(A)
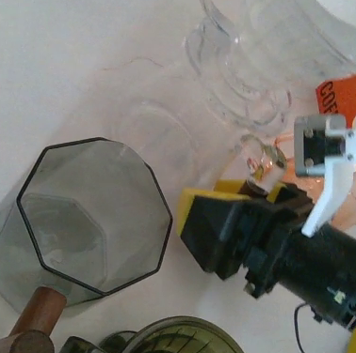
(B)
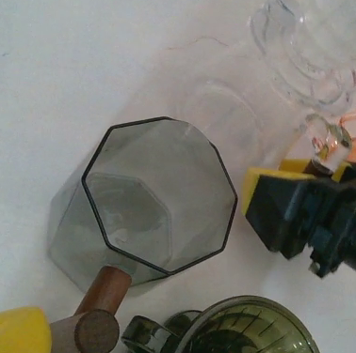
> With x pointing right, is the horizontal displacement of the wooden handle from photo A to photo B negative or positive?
positive
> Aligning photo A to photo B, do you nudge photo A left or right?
right
